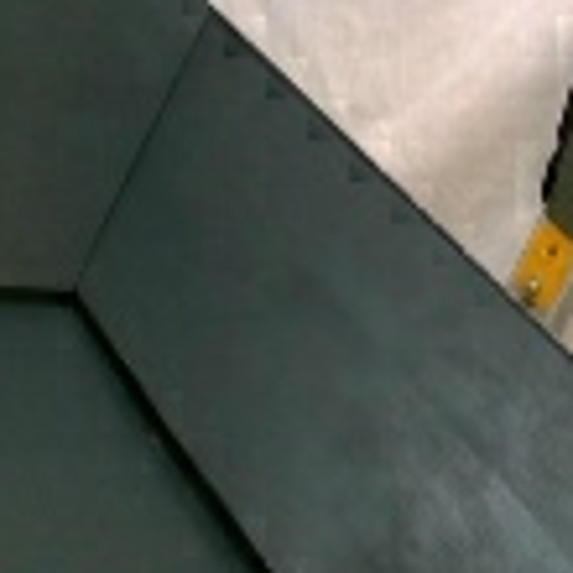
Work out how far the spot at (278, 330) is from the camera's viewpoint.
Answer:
about 0.513 m
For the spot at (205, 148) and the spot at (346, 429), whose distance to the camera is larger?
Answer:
the spot at (205, 148)
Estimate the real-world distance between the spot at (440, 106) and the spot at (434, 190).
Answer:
about 0.055 m
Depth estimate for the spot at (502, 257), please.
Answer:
about 0.618 m
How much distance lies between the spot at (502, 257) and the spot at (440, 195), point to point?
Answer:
about 0.065 m
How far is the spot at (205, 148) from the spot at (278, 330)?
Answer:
about 0.131 m
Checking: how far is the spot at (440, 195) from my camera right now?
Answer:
about 0.649 m
